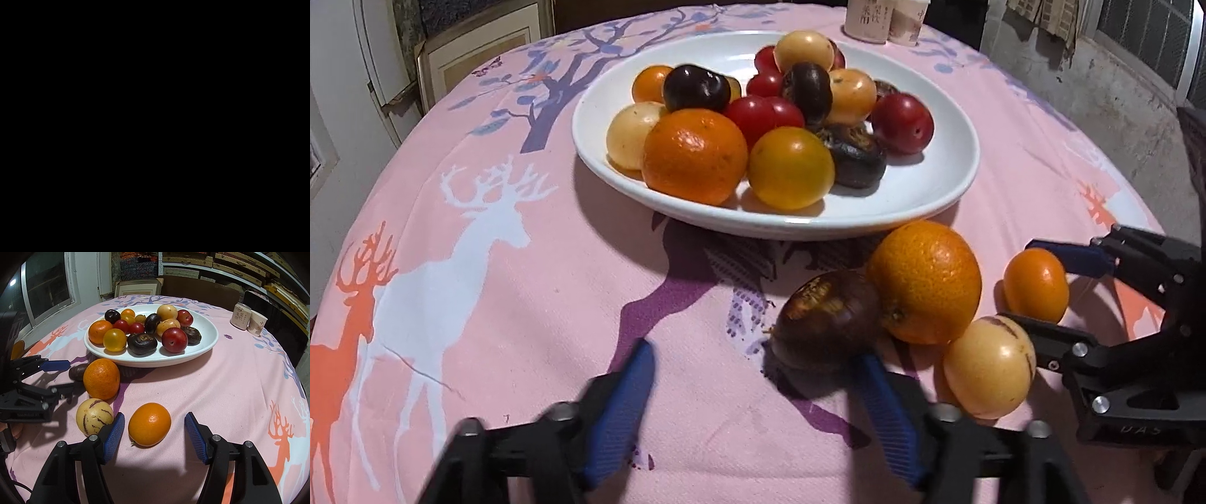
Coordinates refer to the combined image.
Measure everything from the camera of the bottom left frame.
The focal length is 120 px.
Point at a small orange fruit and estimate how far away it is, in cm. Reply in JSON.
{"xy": [149, 424], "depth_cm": 9.2}
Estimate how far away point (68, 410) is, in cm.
12.4
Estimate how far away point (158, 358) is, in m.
0.126
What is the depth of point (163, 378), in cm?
15.6
